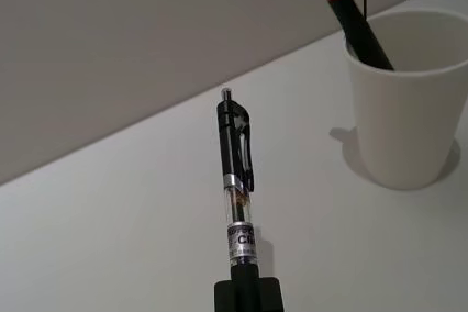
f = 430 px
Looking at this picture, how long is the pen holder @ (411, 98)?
12.1 centimetres
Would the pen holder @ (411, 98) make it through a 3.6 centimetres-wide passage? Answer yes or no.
no
